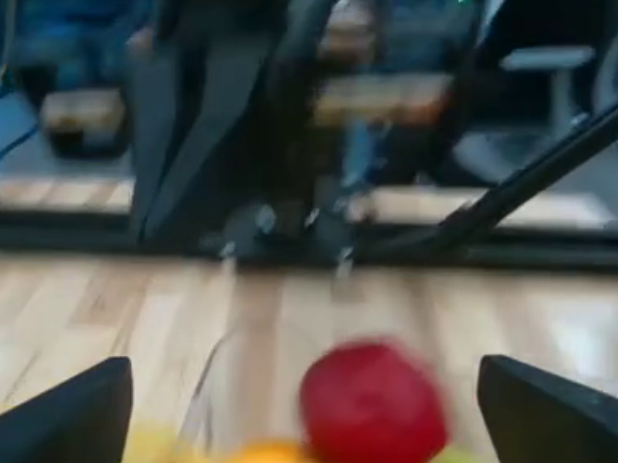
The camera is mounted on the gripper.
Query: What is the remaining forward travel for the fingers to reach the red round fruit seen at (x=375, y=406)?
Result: Approximately 8.6 cm
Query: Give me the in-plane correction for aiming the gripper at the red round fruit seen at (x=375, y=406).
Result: 3.3 cm right, 6.2 cm down
